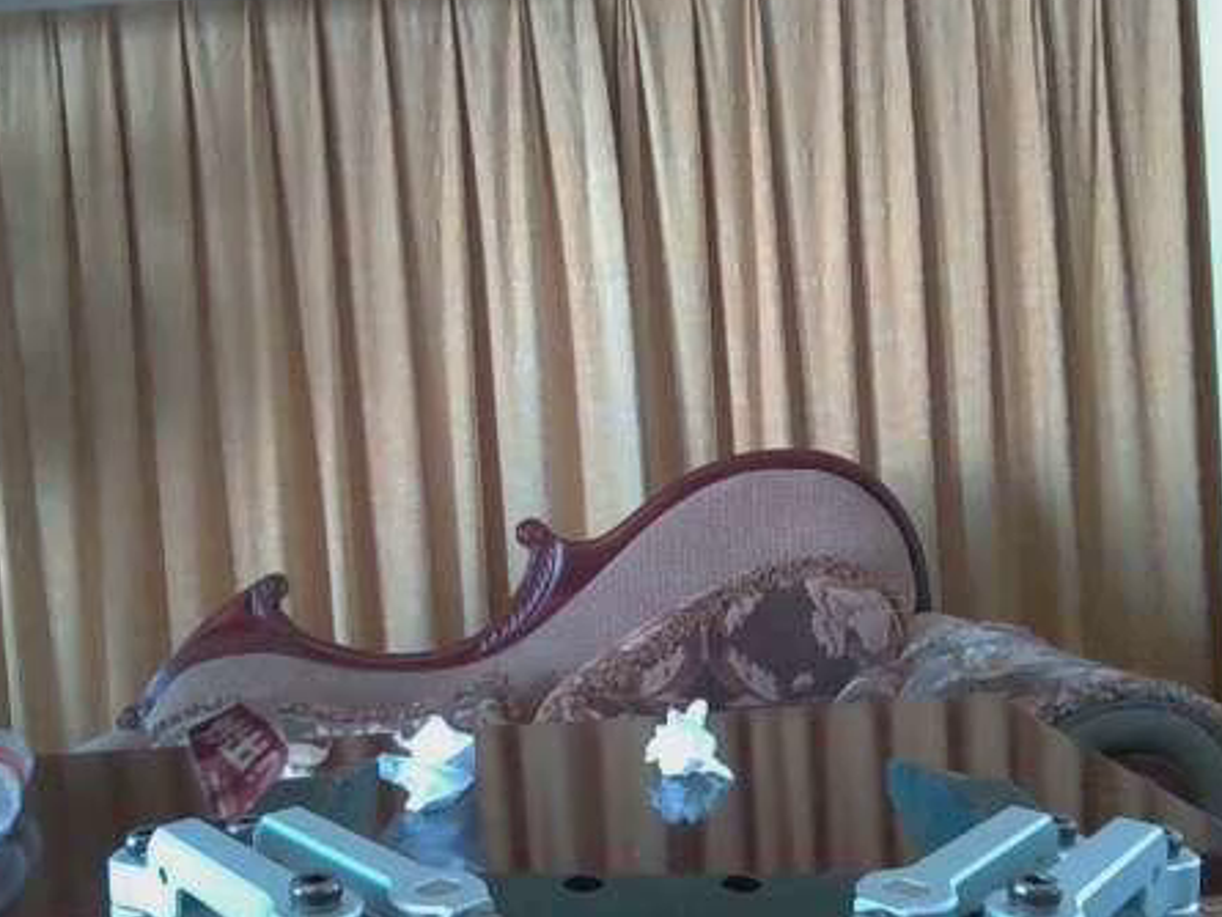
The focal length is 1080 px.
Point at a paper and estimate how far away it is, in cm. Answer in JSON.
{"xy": [685, 748], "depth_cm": 85.3}
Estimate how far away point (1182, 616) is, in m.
2.792
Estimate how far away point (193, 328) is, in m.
2.792
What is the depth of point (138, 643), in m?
2.844
